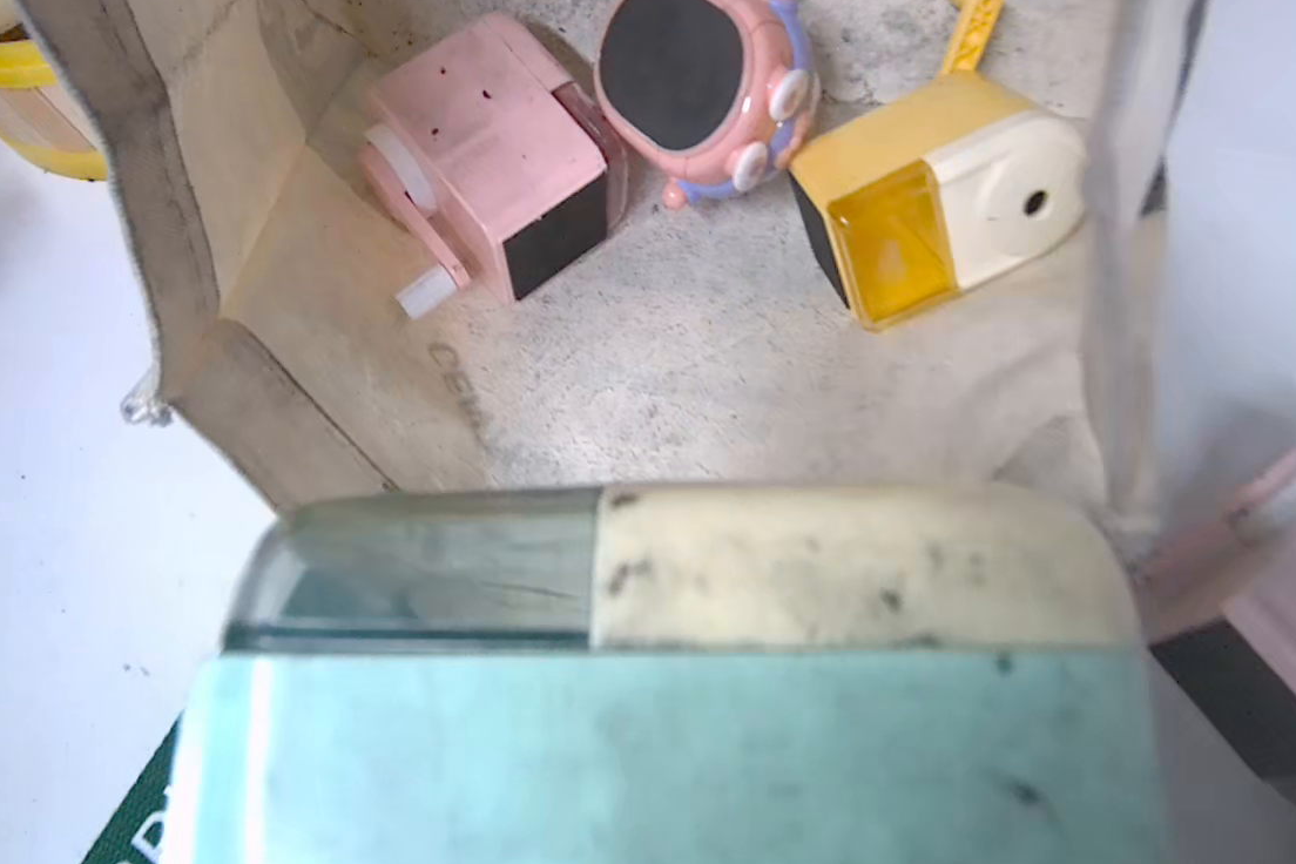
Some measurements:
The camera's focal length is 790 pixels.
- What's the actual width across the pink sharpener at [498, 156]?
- 79 mm wide.
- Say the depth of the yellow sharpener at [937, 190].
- I'd estimate 249 mm.
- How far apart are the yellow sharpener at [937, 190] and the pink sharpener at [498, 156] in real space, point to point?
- Straight line: 145 mm.
